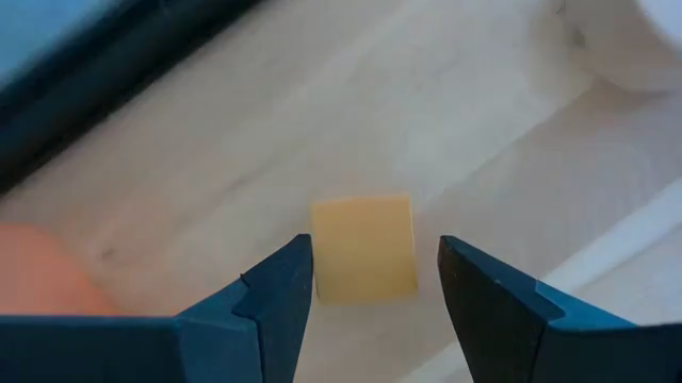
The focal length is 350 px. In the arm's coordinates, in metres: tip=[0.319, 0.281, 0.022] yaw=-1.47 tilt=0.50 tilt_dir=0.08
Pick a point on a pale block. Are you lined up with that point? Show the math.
Pale block: at (362, 247)
Going straight down, the gripper lands at: (374, 254)
Gap right in the picture ≈ -0.004 m
Gap up in the picture ≈ 0.002 m
Picture right, in the arm's axes = (cos(yaw), sin(yaw)) = (cos(-1.47), sin(-1.47)) = (0.101, -0.995)
Picture up, in the arm's axes = (-sin(yaw), cos(yaw)) = (0.995, 0.101)
Move = gap right * picture right + gap up * picture up = -0.004 * (0.101, -0.995) + 0.002 * (0.995, 0.101) = (0.002, 0.004) m
Target = tip + move = (0.319, 0.281) + (0.002, 0.004) = (0.321, 0.285) m
Distance to move = sqrt(0.002^2 + 0.004^2) = 0.004 m
Lined up (within 0.02 m)? 0.004 < 0.02, so yes
